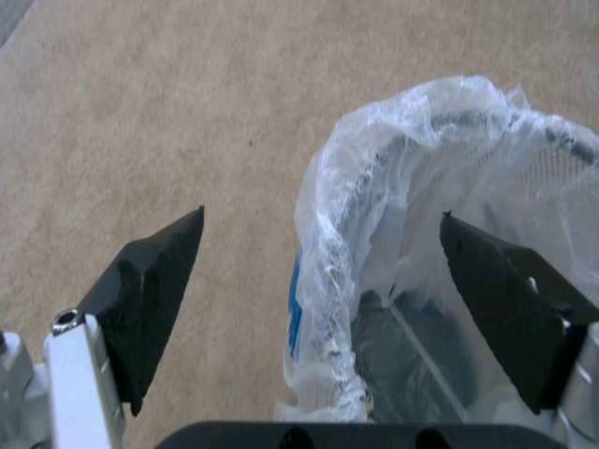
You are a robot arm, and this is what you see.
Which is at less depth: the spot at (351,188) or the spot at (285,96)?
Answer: The spot at (351,188)
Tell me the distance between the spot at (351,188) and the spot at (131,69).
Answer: 0.596 meters
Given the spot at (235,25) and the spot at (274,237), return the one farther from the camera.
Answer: The spot at (235,25)
